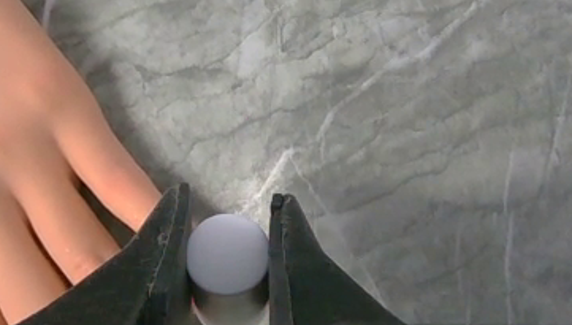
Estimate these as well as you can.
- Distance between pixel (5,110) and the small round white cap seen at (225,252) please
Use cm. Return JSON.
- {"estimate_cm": 8.9}
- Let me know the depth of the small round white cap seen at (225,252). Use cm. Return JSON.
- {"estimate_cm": 12.4}
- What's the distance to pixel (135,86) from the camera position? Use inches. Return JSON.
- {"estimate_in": 7.8}
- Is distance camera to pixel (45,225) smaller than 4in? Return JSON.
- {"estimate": false}
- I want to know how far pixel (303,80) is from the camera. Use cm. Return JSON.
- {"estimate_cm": 18.5}
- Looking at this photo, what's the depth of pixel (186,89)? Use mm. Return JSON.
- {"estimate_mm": 194}
